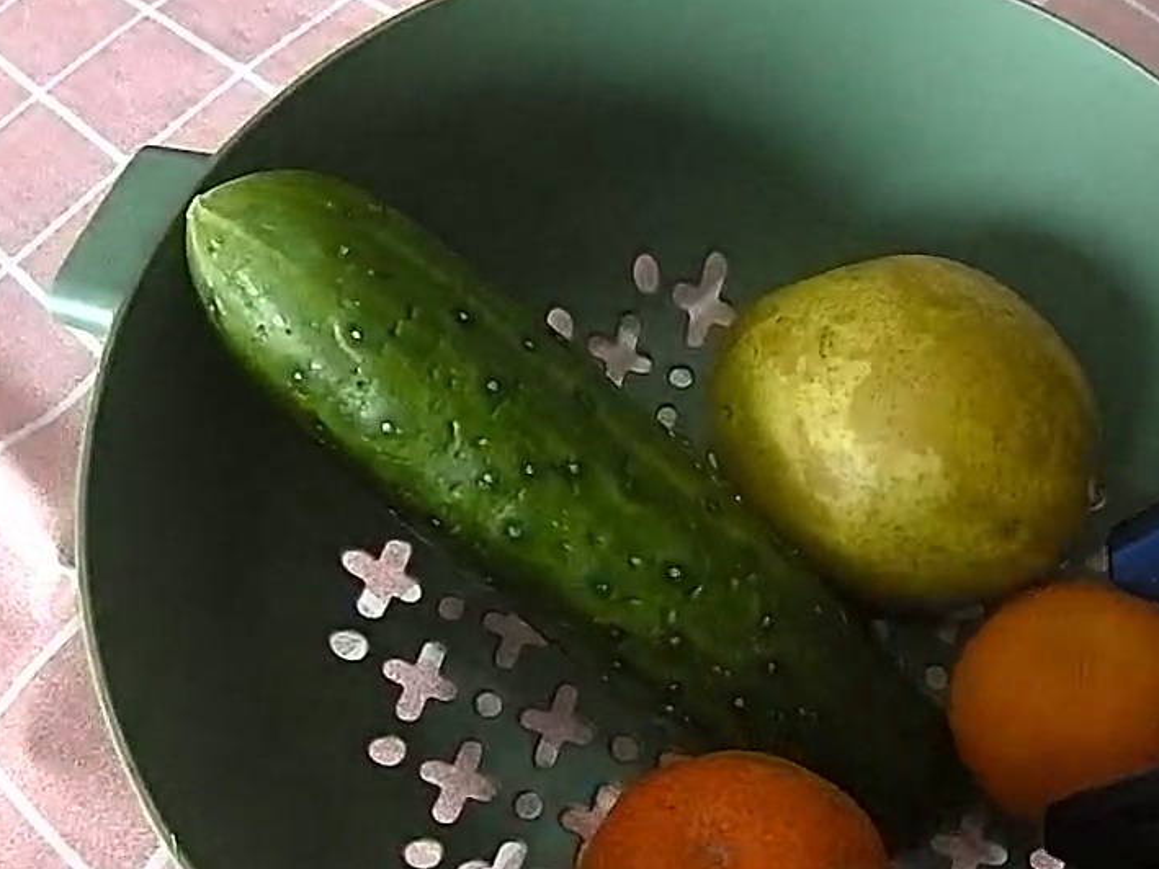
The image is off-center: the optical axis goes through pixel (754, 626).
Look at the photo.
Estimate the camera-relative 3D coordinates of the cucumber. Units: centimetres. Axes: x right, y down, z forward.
(-3.8, -2.8, 16.9)
